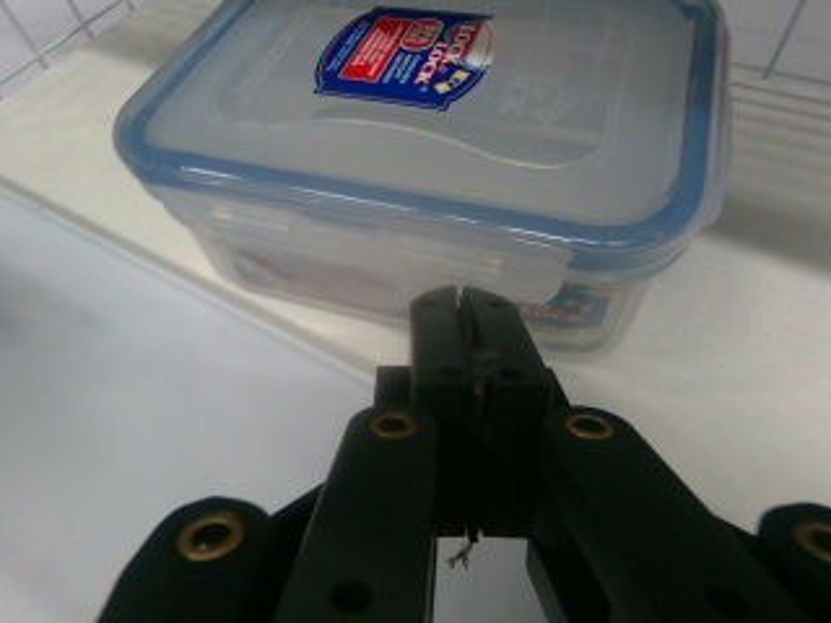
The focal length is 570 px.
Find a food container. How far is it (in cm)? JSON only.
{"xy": [437, 144], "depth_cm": 11.3}
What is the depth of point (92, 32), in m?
0.256
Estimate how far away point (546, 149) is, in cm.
11.0
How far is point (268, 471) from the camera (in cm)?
14.3
